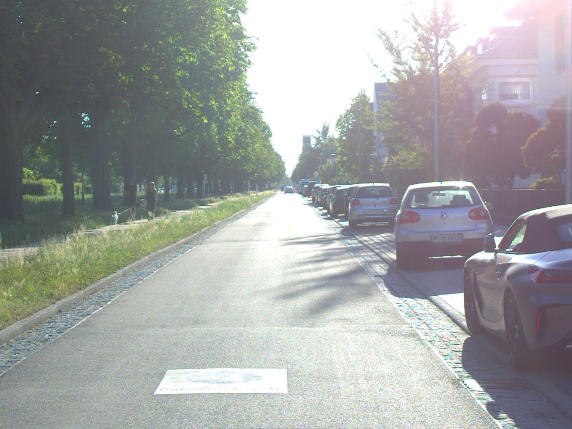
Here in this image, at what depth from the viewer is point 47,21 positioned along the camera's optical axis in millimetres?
35749

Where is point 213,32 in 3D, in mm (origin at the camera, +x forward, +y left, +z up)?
(37154, 2183, 5488)

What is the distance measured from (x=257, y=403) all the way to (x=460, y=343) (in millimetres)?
4020

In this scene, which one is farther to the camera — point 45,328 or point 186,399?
point 45,328

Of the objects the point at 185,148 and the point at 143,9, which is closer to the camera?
the point at 143,9

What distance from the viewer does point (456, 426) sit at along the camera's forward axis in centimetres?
790

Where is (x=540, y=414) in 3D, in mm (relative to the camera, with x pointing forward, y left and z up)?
(8517, -1766, -1378)

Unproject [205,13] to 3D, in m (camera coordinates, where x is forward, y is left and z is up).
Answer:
(36.80, 2.41, 6.02)

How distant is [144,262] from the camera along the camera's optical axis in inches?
924

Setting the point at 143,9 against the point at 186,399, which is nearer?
the point at 186,399

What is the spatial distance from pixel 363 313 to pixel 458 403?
5926 millimetres

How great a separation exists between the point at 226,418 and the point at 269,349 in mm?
3267

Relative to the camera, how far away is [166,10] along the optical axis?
36.6m

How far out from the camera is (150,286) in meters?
18.7

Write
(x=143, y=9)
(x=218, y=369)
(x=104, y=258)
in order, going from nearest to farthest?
(x=218, y=369)
(x=104, y=258)
(x=143, y=9)

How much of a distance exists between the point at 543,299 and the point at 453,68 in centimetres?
4912

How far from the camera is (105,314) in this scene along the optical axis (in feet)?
48.8

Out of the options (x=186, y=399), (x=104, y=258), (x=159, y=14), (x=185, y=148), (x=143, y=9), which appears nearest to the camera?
(x=186, y=399)

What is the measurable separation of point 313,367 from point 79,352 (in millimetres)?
2376

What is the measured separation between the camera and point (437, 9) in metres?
58.5

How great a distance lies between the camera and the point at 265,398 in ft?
29.2

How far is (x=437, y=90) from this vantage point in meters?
58.2

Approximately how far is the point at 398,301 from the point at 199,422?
859 cm
